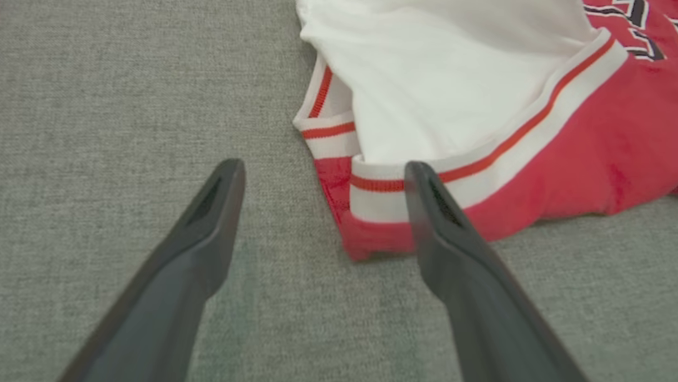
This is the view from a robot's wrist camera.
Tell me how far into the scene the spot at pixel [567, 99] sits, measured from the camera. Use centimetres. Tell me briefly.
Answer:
Roughly 17.8 cm.
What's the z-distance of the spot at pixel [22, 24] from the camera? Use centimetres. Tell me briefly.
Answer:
Maybe 15.7 cm.
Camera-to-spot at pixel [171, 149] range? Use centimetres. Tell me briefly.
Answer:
Depth: 14.6 cm.
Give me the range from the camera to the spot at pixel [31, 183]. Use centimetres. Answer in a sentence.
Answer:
Its depth is about 13.0 cm.
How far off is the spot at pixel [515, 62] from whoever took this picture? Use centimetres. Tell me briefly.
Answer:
Somewhere near 17.7 cm.
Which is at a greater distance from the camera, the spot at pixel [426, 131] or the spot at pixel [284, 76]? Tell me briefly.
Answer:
The spot at pixel [284, 76], by depth.
